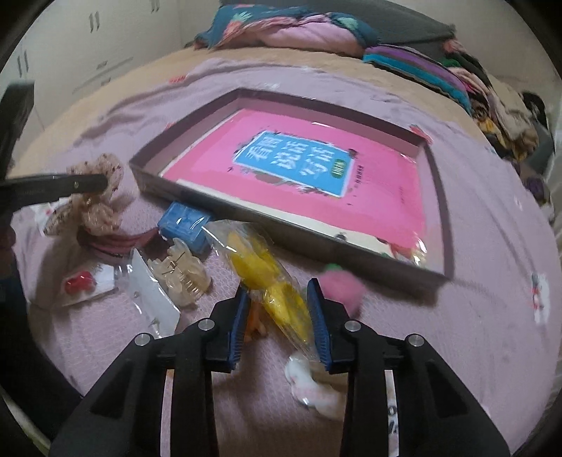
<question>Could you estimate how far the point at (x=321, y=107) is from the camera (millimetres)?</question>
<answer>approx. 275 millimetres</answer>
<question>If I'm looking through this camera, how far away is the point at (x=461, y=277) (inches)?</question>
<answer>approx. 5.8 inches</answer>
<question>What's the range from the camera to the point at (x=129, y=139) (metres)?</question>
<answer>approx. 0.273 metres</answer>
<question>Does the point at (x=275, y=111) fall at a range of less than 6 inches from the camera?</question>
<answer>no</answer>
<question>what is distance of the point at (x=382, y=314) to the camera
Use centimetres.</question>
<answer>approx. 13.9 centimetres</answer>
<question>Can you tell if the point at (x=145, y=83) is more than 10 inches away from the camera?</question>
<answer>yes</answer>
